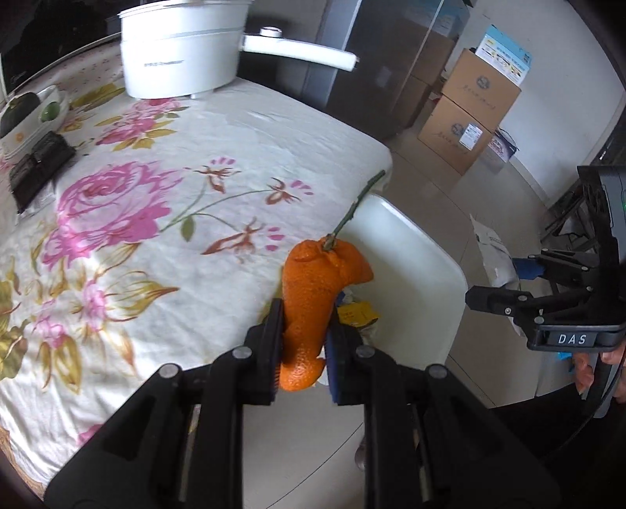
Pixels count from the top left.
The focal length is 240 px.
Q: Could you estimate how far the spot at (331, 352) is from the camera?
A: 8.1 cm
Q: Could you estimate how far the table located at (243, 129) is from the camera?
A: 27.6 cm
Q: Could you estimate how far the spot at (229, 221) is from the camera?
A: 19.5 cm
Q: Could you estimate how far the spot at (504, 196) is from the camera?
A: 113.3 cm
